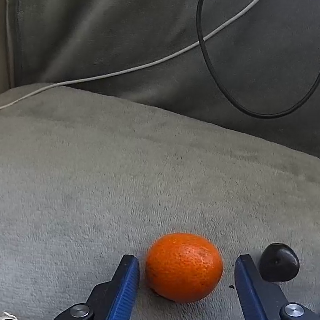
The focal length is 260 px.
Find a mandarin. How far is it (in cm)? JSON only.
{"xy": [184, 266], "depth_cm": 10.8}
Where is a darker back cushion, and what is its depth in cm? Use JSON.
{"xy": [149, 11], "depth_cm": 16.6}
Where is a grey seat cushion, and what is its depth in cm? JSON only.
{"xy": [32, 184], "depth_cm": 13.8}
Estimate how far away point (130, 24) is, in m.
0.175
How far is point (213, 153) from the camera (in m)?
0.198
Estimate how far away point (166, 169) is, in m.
0.175
